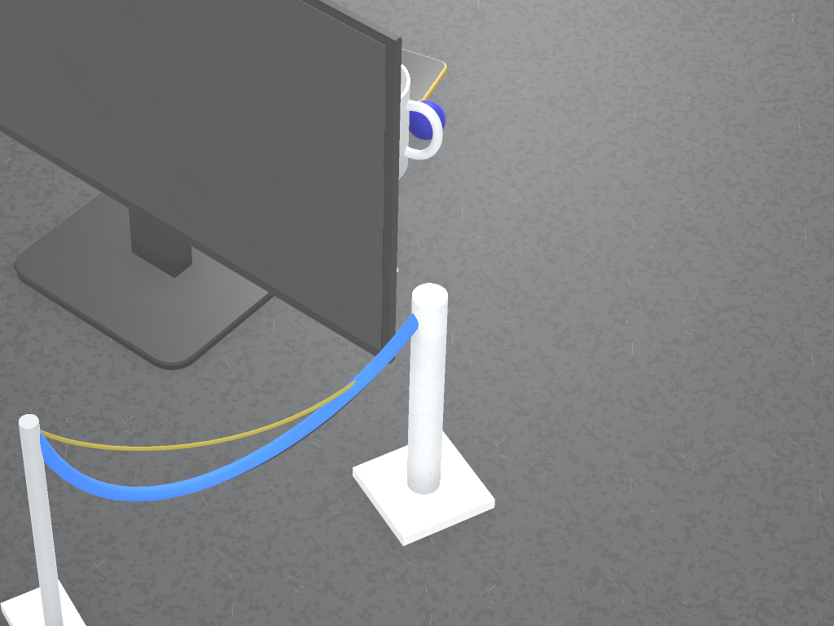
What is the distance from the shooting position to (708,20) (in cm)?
277.9

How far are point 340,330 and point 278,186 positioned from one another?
150 mm

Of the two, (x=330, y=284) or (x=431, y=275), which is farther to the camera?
(x=431, y=275)

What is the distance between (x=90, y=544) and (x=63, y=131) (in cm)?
41.3

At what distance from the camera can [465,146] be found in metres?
2.630

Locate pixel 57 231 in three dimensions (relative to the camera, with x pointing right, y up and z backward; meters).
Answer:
(-0.346, 0.078, -2.516)

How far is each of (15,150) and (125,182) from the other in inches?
9.39

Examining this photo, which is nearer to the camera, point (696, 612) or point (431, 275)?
point (696, 612)

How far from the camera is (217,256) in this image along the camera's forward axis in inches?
93.93

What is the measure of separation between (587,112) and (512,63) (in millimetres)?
106

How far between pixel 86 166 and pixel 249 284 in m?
0.188

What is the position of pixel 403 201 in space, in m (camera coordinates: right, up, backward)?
(-0.013, 0.109, -2.571)

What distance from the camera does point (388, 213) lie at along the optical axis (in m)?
2.178

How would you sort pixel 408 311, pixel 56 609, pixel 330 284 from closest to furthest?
pixel 56 609 → pixel 330 284 → pixel 408 311

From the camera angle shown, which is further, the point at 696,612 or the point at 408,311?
the point at 408,311

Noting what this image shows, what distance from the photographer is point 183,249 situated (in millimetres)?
2464

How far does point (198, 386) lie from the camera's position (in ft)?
7.843

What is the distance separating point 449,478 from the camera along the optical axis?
90.53 inches

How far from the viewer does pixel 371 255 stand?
2.227 meters

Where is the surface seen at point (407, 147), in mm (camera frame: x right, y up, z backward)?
(-9, 163, -2581)

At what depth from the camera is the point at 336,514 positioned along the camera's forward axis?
7.503 feet

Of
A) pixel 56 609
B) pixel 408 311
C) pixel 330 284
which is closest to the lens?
pixel 56 609

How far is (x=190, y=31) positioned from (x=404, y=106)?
0.368 meters
